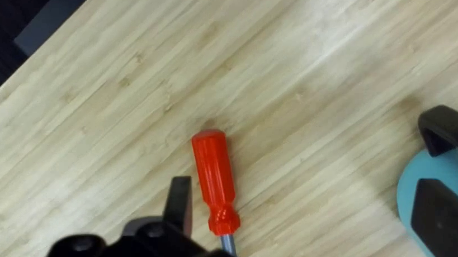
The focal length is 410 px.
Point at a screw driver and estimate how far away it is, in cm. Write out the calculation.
Position in the image: (220, 193)
Opposite edges: (202, 196), (235, 190)
Apparent size = sqrt((235 - 202)^2 + (196 - 190)^2) = 34 px
Physical size: about 2.6 cm
Distance from the camera = focal length * physical size / apparent size = 410 * 2.6 / 34 = 31.4 cm
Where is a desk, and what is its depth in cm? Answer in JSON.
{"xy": [346, 77], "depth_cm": 31.4}
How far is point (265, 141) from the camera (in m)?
0.331
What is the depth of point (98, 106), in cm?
32.7
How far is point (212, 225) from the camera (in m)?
0.333
